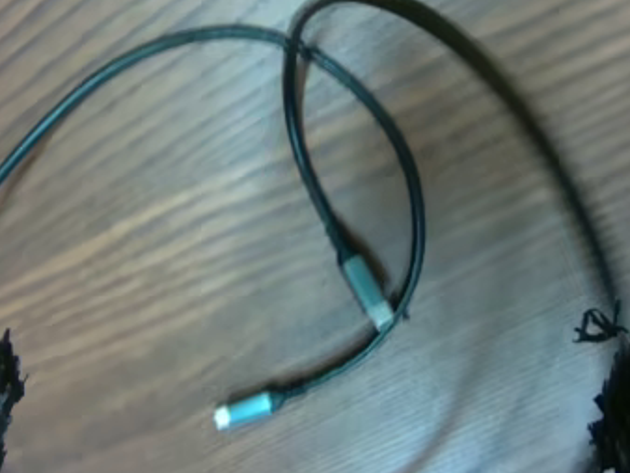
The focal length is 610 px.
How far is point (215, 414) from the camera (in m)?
0.264
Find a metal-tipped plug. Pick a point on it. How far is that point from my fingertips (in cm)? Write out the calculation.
Where the fingertips would meet: pixel (314, 373), depth ≈ 9.5 cm
Metal-tipped plug: pixel (248, 408), depth ≈ 25.7 cm
Ahead = object depth - fingertip depth = 25.7 - 9.5 = 16.2 cm
Right of the fingertips ≈ -2.8 cm
Down from the fingertips ≈ 7.5 cm
Straight-line distance = √(ahead² + right² + down²) = √(16.2² + (-2.8)² + 7.5²) = 18.1 cm
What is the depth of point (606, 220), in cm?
23.0
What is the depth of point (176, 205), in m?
0.249
